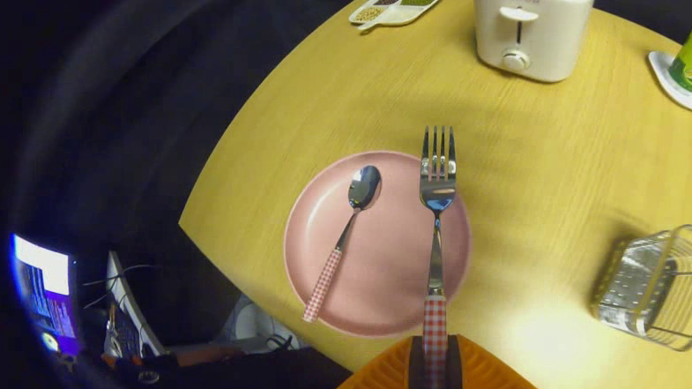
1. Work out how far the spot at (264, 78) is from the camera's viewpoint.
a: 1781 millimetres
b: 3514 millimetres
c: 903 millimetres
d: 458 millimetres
c
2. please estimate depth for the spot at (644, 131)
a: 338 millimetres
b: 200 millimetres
b
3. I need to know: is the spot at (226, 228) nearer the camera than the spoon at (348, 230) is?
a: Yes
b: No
b
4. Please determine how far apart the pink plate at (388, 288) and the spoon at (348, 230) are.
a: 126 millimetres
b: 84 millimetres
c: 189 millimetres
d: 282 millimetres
b
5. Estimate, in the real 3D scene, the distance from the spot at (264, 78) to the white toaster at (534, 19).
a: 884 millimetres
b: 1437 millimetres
a
